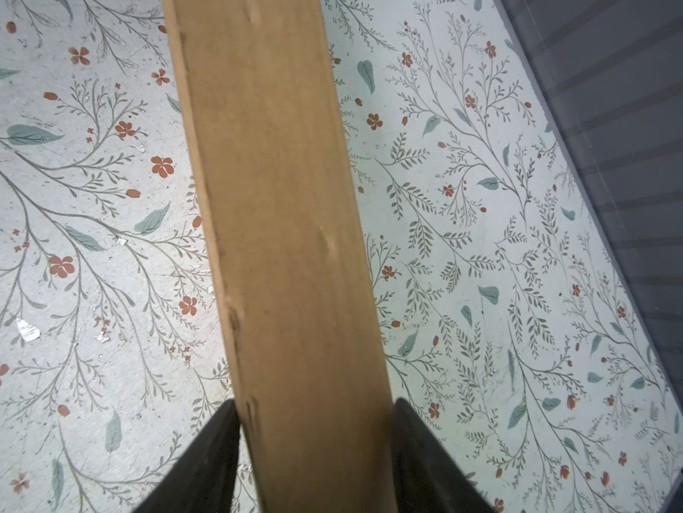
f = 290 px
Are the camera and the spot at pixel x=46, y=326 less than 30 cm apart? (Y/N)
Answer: Y
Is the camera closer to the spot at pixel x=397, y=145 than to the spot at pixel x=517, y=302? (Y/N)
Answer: Y
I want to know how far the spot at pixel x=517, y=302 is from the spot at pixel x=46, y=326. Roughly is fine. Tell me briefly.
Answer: Roughly 44 cm in a straight line.
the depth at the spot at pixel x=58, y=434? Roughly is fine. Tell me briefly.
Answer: That's 18 cm.
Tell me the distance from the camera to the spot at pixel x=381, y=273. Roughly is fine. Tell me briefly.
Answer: It's roughly 29 cm from the lens.
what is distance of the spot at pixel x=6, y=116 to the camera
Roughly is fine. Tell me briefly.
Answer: Looks like 18 cm.
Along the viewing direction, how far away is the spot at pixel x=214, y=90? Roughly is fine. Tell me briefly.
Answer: Close to 7 cm.
